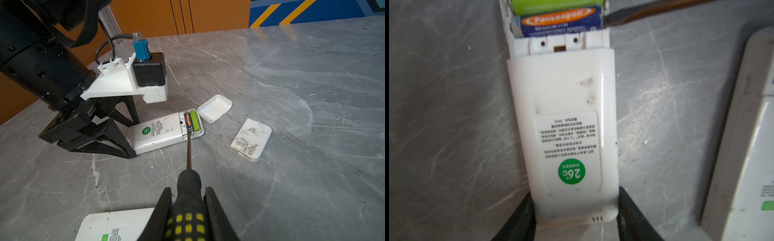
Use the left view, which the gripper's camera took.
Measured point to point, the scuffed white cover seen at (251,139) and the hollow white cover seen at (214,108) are 3.3 inches apart.
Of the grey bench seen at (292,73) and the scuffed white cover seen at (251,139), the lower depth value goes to the scuffed white cover.
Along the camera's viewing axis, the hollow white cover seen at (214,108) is 9.6 inches out.
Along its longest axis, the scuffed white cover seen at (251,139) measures 2.2 inches.
